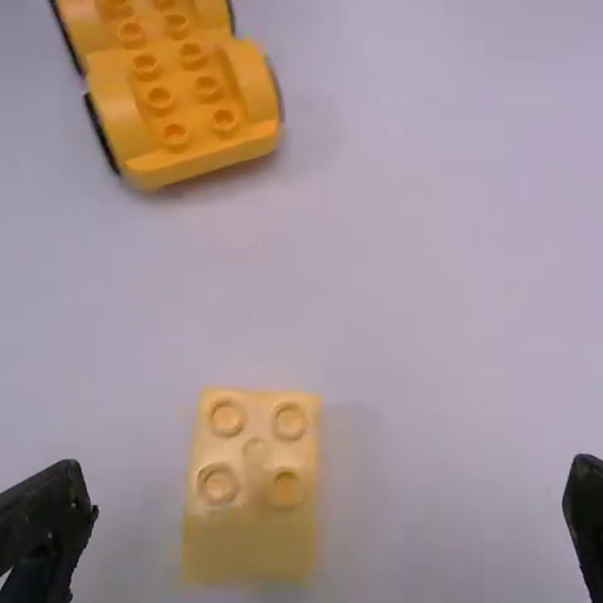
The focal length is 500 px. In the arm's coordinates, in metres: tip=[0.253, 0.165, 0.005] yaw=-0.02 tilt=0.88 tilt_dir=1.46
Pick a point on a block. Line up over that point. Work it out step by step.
Block: at (251, 483)
Spot straight below the gripper: (317, 496)
Gap right in the picture ≈ -0.016 m
Gap up in the picture ≈ 0.003 m
Picture right, in the arm's axes = (cos(yaw), sin(yaw)) = (cos(-0.02), sin(-0.02)) = (1.000, -0.020)
Picture up, in the arm's axes = (-sin(yaw), cos(yaw)) = (0.020, 1.000)
Move = gap right × picture right + gap up × picture up = -0.016 × (1.000, -0.020) + 0.003 × (0.020, 1.000) = (-0.016, 0.003) m
Goal = tip + move = (0.253, 0.165) + (-0.016, 0.003) = (0.237, 0.168) m
Length of the move = √((-0.016)² + 0.003²) = 0.016 m
Lined up to begin with (within 0.02 m)? 0.016 < 0.02, so yes
